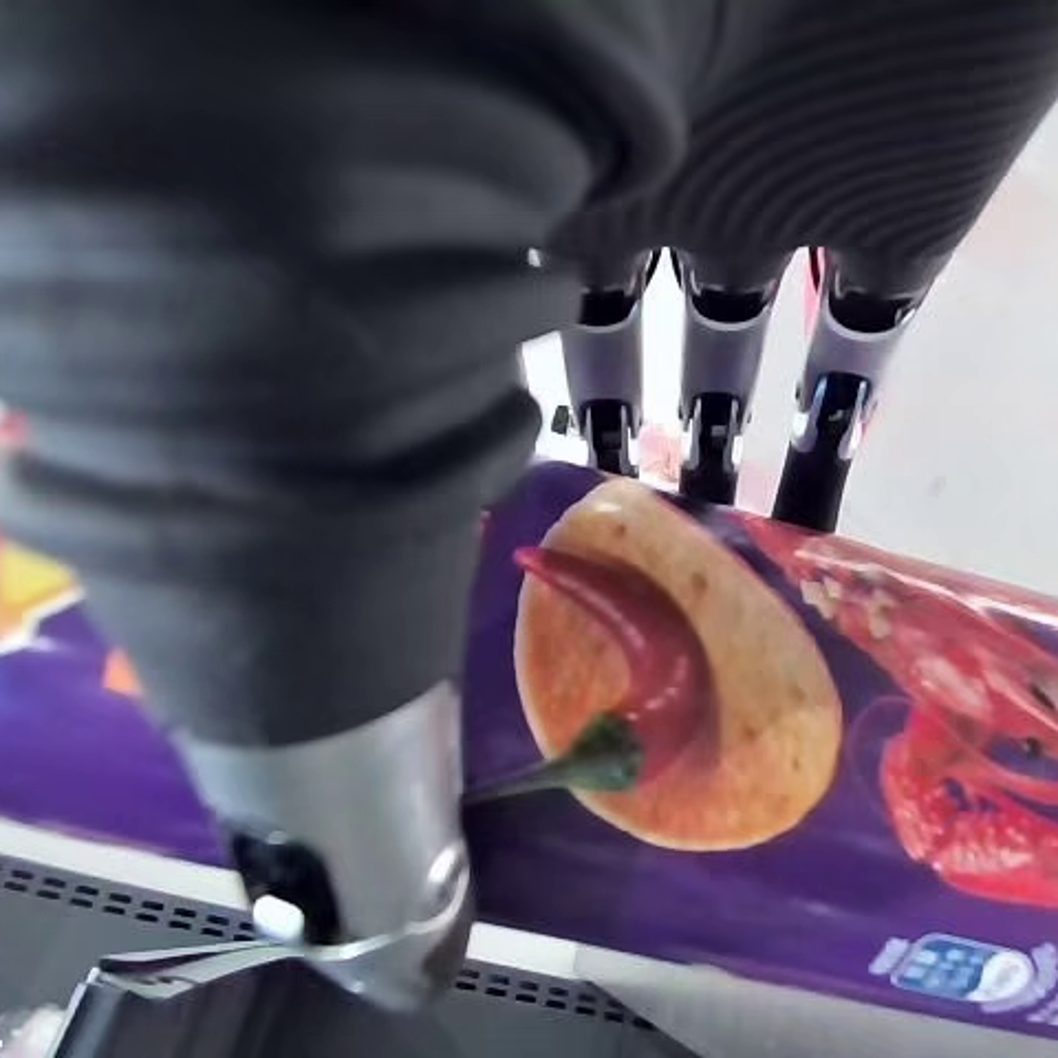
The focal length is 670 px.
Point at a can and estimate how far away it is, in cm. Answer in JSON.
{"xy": [1041, 825], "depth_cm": 9.6}
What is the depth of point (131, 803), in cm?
8.7
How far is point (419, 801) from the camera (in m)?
0.069
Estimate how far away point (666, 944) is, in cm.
9.2
